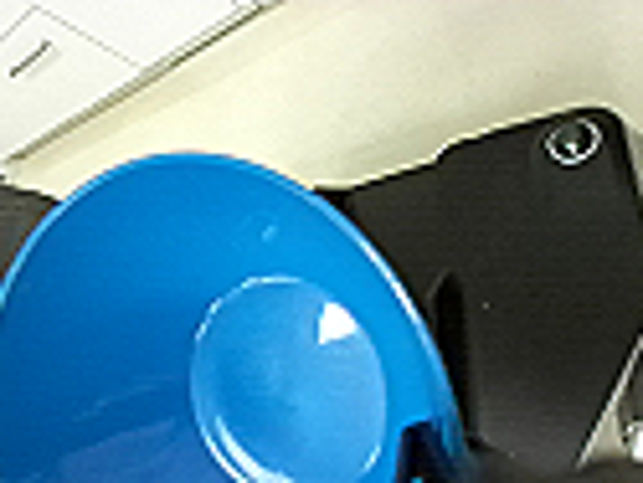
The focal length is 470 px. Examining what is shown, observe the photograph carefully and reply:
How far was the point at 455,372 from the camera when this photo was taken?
50.1 cm

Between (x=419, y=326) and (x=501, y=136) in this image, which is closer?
(x=419, y=326)

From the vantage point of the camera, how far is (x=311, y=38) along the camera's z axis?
4.114ft

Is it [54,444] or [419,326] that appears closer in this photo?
[419,326]

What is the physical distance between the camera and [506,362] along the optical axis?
471 millimetres

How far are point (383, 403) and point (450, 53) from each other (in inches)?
38.26

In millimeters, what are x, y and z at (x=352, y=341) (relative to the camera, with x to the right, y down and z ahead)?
(12, 39, 178)

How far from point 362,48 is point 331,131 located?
219 millimetres

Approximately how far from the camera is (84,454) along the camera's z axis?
19.1 cm

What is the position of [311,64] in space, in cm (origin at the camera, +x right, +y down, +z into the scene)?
(-2.5, -46.9, 123.4)

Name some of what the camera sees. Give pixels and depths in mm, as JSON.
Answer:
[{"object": "small round blue plastic bowl", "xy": [208, 336], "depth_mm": 210}]

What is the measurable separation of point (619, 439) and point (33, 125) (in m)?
1.780

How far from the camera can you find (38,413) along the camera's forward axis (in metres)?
0.188

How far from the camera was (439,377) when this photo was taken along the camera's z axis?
12.6 cm

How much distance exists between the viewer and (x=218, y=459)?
20.6 cm

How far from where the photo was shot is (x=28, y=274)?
182 mm

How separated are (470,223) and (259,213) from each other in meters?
0.430

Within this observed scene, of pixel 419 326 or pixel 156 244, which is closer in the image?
pixel 419 326
